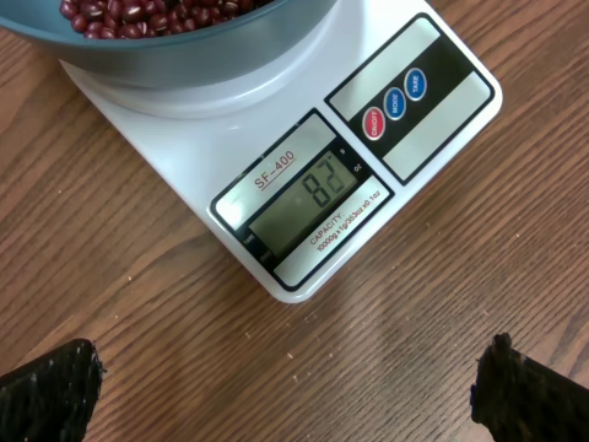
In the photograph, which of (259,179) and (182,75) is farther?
(259,179)

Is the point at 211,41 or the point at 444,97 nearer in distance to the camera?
the point at 211,41

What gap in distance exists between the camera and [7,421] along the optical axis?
66 millimetres

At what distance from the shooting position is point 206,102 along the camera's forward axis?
0.174 meters

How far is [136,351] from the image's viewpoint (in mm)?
190

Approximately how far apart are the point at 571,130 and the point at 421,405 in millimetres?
161

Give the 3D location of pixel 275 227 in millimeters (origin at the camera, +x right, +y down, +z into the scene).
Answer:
(-9, 3, 180)

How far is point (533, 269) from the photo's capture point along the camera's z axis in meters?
0.197

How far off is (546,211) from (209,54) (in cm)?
18.0

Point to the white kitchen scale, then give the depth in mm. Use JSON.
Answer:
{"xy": [268, 160], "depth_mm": 181}

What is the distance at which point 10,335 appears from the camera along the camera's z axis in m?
0.191

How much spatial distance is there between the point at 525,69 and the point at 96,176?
0.233 meters

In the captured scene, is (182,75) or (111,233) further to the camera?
(111,233)

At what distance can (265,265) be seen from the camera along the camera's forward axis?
0.587 ft

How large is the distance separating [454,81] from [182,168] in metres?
0.136

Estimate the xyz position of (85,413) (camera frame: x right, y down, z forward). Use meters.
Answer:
(-0.047, 0.043, 0.089)

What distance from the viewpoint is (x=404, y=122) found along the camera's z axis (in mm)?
189

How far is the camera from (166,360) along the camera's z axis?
7.46 inches
